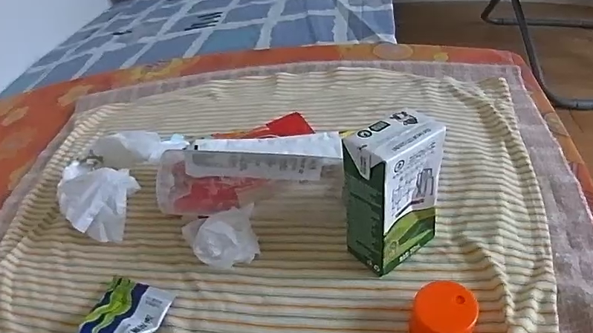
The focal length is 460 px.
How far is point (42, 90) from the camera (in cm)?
82.7
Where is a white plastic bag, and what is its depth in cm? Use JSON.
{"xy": [99, 198], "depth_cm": 37.9}
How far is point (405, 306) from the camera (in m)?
0.312
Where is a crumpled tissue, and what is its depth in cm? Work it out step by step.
Position in the image: (221, 240)
Opposite edges: (192, 250), (253, 232)
Span in pixels = sqrt((253 - 192)^2 + (250 - 232)^2) = 64 px
Physical span ≈ 5.1 cm
Distance = focal length * physical span / span in pixels = 460 * 5.1 / 64 = 36.7 cm
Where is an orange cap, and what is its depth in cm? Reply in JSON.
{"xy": [442, 317], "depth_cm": 27.6}
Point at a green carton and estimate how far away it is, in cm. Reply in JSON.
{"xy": [392, 194], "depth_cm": 28.9}
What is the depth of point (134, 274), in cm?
37.6
